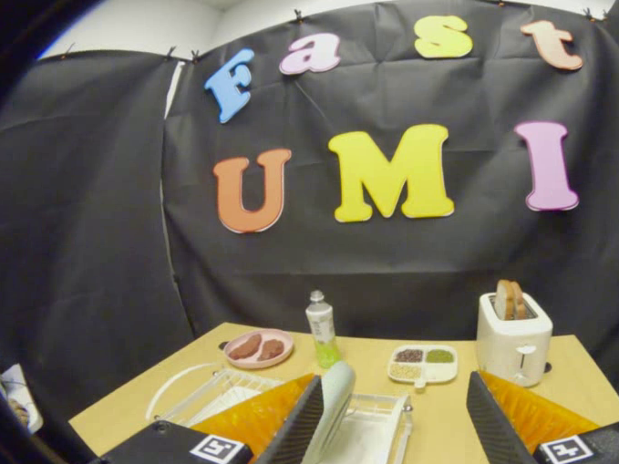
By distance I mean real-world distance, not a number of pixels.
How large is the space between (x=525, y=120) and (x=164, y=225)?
1330 mm

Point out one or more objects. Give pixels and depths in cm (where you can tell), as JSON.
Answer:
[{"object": "dish rack", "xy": [364, 457], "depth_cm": 30.1}, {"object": "pink dish", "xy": [258, 348], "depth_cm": 74.4}, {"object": "small bottle", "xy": [321, 328], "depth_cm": 63.4}, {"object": "white toaster", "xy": [512, 337], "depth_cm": 38.4}, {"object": "plate", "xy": [336, 406]}]

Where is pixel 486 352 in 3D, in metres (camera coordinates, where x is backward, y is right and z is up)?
(-0.450, 0.332, -0.271)

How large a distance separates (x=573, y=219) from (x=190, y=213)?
51.38 inches

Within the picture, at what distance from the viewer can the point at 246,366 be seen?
64.3cm

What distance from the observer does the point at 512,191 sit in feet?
2.163

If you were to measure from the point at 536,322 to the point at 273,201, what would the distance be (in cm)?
82.2

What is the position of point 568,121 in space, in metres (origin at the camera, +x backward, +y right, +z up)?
(-0.550, 0.703, 0.419)

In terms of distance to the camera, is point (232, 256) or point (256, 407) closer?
point (256, 407)

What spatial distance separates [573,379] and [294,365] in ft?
2.086

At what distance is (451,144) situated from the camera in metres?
0.728

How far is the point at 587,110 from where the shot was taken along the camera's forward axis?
0.506 meters

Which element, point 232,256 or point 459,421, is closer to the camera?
point 459,421

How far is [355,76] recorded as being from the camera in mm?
820

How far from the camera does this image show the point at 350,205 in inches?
33.82

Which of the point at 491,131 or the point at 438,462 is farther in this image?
the point at 491,131

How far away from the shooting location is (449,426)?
0.329 meters

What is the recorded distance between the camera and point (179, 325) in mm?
1078
